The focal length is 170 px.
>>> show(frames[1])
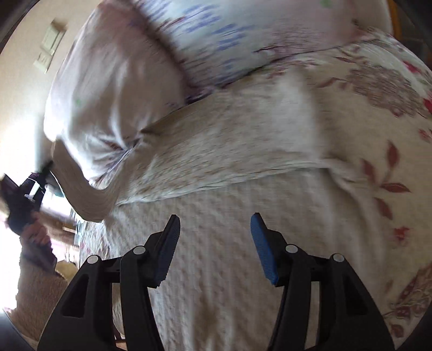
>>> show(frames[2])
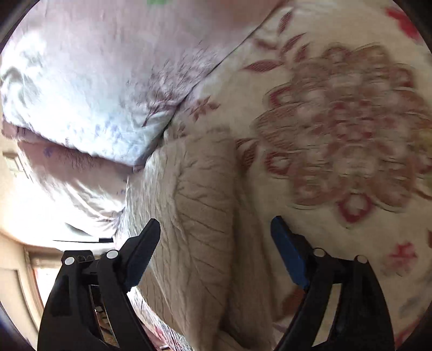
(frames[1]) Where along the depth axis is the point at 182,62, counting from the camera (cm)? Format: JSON {"answer_cm": 25}
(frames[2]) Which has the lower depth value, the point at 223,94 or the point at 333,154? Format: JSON {"answer": "point at 333,154"}
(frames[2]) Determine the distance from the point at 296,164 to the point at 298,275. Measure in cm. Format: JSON {"answer_cm": 7}
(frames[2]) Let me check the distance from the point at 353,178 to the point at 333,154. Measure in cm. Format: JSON {"answer_cm": 2}
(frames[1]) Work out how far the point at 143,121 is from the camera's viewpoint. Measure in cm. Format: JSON {"answer_cm": 32}
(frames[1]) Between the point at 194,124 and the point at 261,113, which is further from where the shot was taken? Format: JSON {"answer": "point at 194,124"}
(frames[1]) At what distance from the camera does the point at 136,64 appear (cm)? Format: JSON {"answer_cm": 22}
